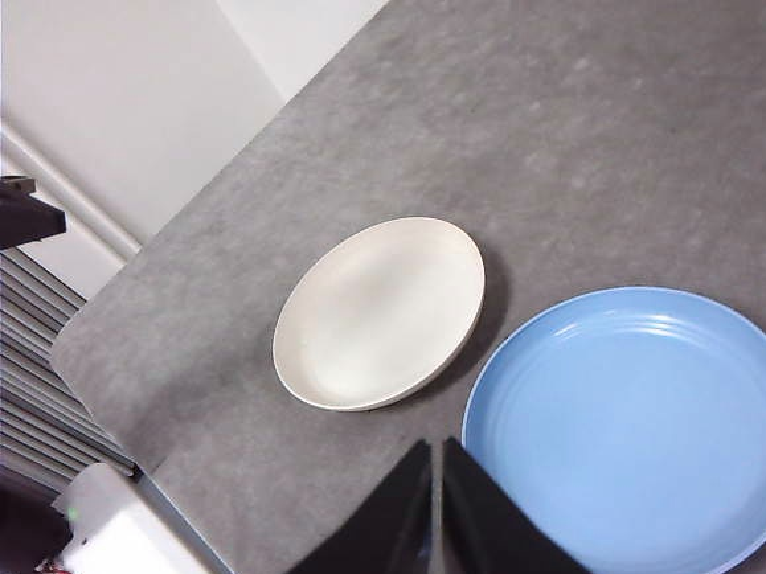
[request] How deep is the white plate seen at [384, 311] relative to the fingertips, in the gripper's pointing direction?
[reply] Roughly 15.3 inches.
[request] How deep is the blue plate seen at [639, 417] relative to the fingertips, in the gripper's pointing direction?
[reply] Roughly 8.7 inches.
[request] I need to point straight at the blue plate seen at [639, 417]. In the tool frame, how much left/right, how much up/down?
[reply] 5.0 inches right and 4.8 inches down.
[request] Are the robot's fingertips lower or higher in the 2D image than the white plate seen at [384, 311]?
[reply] Lower.
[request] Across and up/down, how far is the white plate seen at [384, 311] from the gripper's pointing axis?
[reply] 1.7 inches left and 4.5 inches down.
